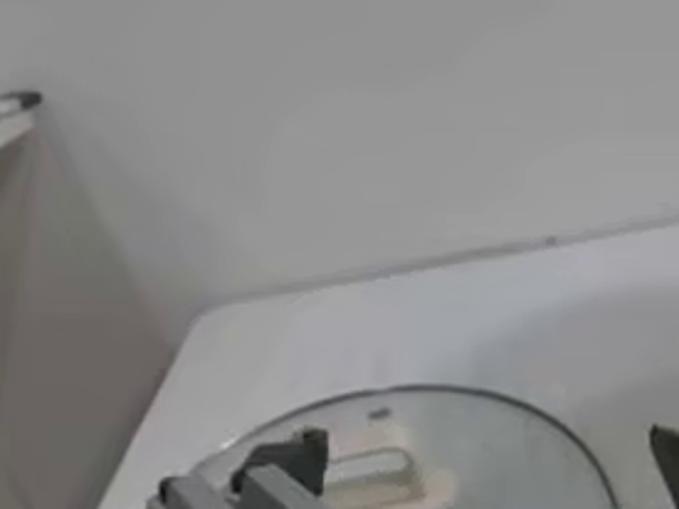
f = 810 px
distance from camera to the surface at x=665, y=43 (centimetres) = 64.7
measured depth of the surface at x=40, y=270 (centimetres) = 79.2
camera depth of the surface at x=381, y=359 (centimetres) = 61.6
